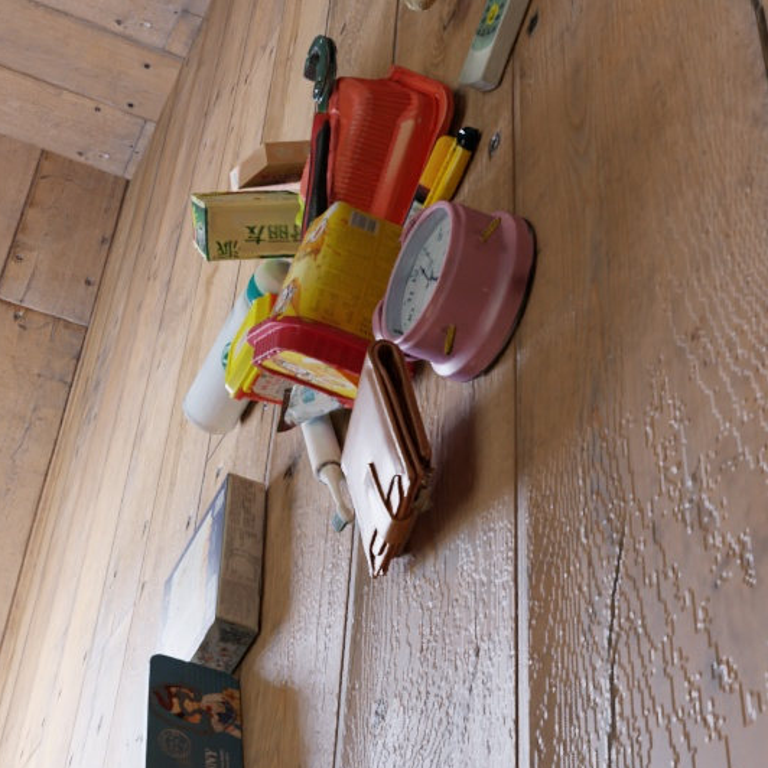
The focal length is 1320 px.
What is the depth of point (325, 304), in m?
0.949
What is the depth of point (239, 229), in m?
1.387
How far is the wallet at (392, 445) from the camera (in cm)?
86.8
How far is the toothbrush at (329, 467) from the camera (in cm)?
108.1
